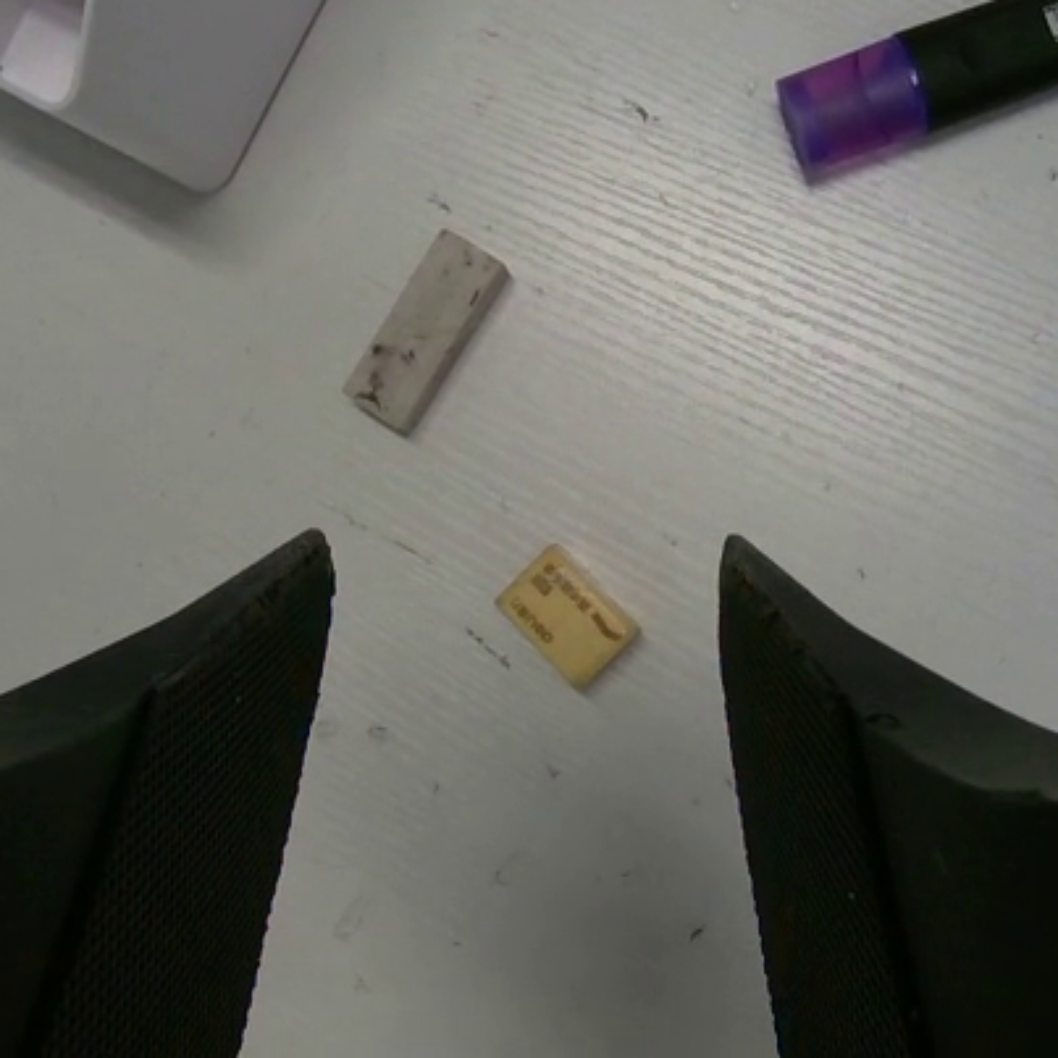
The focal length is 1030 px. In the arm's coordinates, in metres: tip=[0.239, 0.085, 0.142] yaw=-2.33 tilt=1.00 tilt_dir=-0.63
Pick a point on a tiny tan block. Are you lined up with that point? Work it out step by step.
Tiny tan block: pixel (555, 599)
Where the gripper would land, going straight down: (631, 556)
Error right in the image ~ -0.019 m
Error up in the image ~ -0.011 m
Image right, in the arm's axes = (cos(yaw), sin(yaw)) = (cos(-2.33), sin(-2.33)) = (-0.688, -0.725)
Image up, in the arm's axes = (-sin(yaw), cos(yaw)) = (0.725, -0.688)
Move = error right * image right + error up * image up = -0.019 * (-0.688, -0.725) + (-0.011) * (0.725, -0.688) = (0.005, 0.021) m
Goal = tip + move = (0.239, 0.085) + (0.005, 0.021) = (0.244, 0.106) m
Length of the move = sqrt(0.005**2 + 0.021**2) = 0.022 m
Lined up (within 0.02 m)? 0.022 >= 0.02, so no
